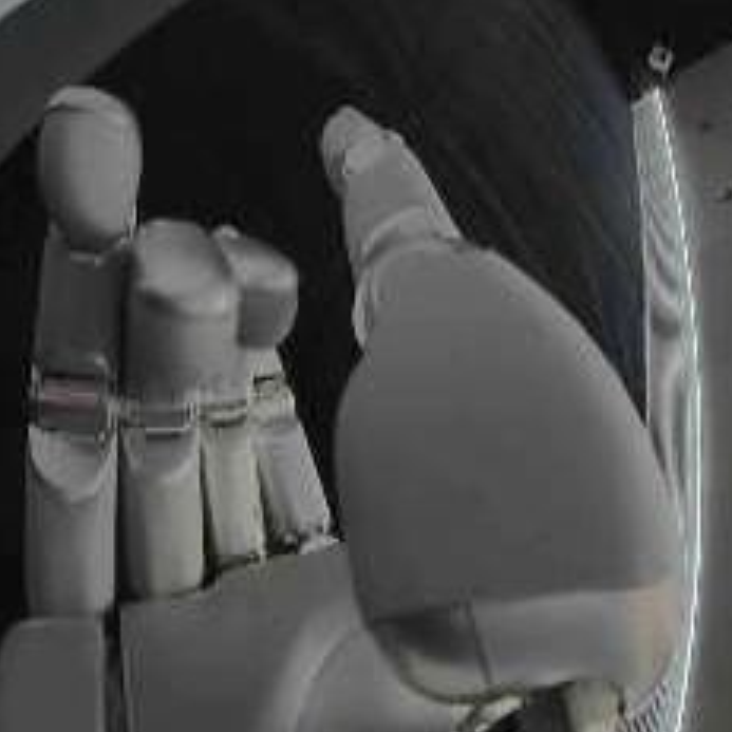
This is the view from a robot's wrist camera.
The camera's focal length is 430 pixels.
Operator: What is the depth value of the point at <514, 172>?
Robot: 121.0 cm.
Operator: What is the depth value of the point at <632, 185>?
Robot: 204.5 cm.
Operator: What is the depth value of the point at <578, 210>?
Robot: 147.9 cm.
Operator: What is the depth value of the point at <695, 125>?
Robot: 190.5 cm.
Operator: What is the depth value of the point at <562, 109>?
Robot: 154.8 cm.
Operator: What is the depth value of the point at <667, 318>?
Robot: 168.2 cm.
